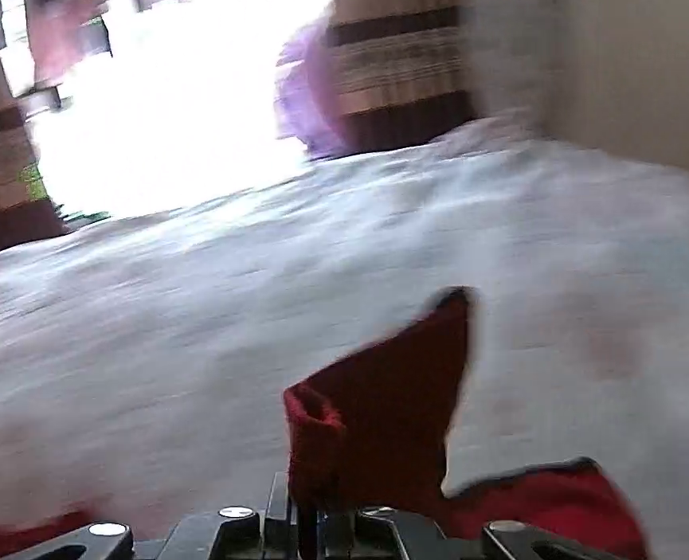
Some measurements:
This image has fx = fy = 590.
Say whether the spot at pixel x=319, y=178 is located less than 0.8 meters from the camera that shot this. Answer yes or no.
=> No.
which of the spot at pixel x=225, y=294 and the spot at pixel x=557, y=5 does the camera see from farther away
Answer in a sentence.
=> Of the two, the spot at pixel x=225, y=294 and the spot at pixel x=557, y=5, the farther is the spot at pixel x=557, y=5.
If you stretched a string from the spot at pixel x=2, y=181 straight to the spot at pixel x=557, y=5, how long would it be? Answer in a sentence.
=> Between the spot at pixel x=2, y=181 and the spot at pixel x=557, y=5, the distance is 1.83 meters.
What is the distance between the camera and the spot at pixel x=2, y=181? Answer in a sentence.
=> The spot at pixel x=2, y=181 lies at roughly 1.55 meters from the camera.
